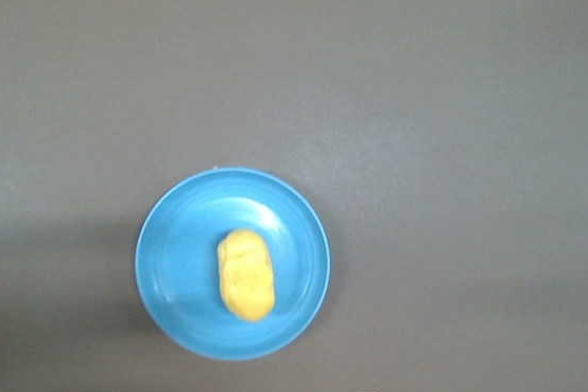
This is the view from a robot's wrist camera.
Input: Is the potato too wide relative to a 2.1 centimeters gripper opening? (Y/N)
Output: Y.
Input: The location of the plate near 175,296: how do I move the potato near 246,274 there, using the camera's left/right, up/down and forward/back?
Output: 7.7 centimeters left, 2.6 centimeters down, 4.8 centimeters forward.
